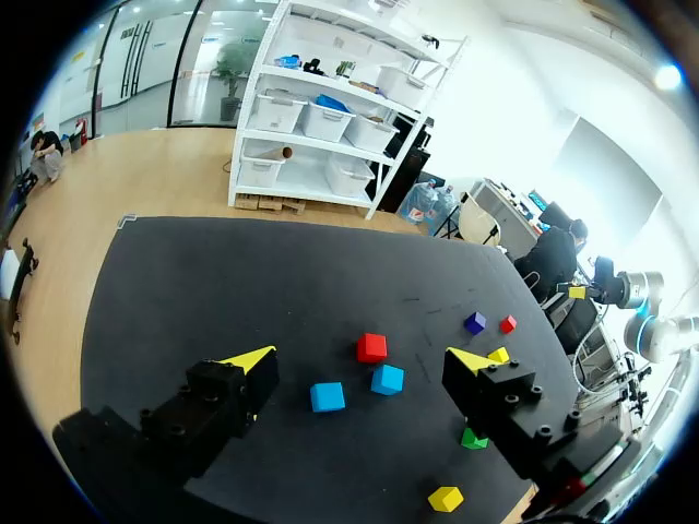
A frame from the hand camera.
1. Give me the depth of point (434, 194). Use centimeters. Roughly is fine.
202
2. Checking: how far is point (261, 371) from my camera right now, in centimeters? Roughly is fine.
9
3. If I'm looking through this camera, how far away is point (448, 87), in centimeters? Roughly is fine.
181
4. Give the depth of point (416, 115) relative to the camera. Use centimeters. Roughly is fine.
129
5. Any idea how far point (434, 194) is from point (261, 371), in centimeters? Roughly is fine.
220
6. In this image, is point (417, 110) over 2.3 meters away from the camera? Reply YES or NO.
NO.
